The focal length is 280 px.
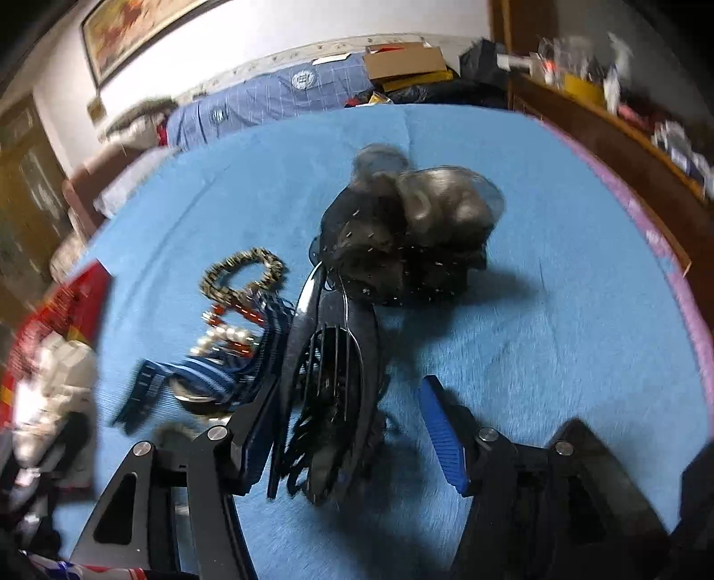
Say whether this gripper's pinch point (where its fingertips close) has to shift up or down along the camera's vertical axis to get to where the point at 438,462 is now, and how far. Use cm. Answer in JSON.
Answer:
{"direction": "down", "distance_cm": 3.7}

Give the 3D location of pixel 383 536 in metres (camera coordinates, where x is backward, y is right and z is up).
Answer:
(-0.092, 0.014, -0.105)

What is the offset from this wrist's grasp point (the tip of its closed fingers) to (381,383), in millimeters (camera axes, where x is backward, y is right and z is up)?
(-9, 15, -3)

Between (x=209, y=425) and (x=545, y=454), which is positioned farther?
(x=209, y=425)

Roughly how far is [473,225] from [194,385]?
16.6 centimetres

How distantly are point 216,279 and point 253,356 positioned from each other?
105 mm

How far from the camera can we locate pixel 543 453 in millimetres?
62

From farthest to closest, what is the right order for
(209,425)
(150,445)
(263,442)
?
1. (209,425)
2. (263,442)
3. (150,445)

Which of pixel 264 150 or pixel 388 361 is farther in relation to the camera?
pixel 264 150

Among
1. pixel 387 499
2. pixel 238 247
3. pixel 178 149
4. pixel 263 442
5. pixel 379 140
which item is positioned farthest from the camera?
pixel 178 149

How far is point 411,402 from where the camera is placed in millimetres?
130

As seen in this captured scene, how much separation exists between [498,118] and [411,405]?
0.523m

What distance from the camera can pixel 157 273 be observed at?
231mm

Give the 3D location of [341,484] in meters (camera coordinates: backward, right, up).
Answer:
(-0.093, -0.004, -0.071)

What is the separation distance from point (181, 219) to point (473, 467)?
0.371m

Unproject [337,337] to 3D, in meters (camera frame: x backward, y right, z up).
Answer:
(-0.107, -0.006, -0.012)

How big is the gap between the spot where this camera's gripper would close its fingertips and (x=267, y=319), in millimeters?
53

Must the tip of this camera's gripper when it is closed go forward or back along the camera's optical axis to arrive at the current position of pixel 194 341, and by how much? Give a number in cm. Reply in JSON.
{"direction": "forward", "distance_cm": 4.3}

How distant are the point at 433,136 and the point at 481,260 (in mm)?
281

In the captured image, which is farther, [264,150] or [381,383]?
[264,150]

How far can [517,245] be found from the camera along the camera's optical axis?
0.179 metres

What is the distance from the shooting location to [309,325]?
0.107m

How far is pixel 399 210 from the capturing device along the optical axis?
10.6 cm

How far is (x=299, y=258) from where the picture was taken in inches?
7.95

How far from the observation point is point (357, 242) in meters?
0.102

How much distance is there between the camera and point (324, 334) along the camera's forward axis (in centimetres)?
10.8

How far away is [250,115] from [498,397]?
1.732 m
